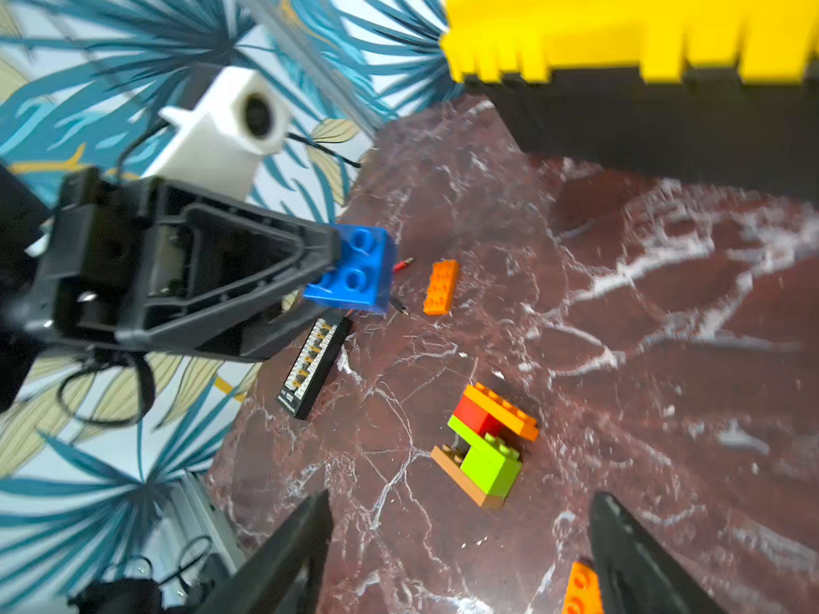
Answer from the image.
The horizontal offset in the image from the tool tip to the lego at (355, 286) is 4.3 cm left.
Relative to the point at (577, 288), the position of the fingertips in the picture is lower.
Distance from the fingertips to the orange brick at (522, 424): 19.0 cm.
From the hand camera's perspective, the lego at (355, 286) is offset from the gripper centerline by 3.0 cm up.
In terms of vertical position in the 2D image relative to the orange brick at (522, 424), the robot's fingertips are further down.
